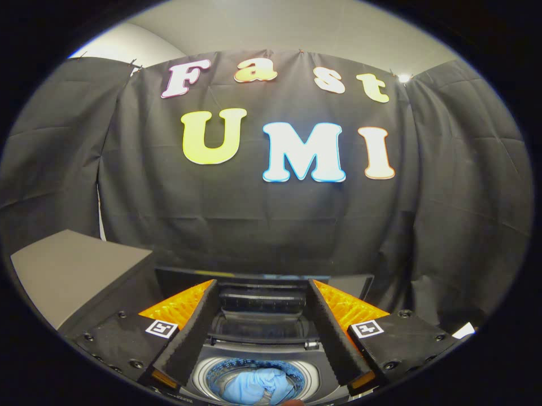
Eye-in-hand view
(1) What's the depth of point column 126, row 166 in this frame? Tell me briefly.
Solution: Roughly 28.0 inches from the viewpoint.
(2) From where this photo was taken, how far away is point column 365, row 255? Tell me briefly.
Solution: Roughly 31.6 inches from the viewpoint.
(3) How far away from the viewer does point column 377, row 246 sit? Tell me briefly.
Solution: The camera is 31.6 inches from point column 377, row 246.
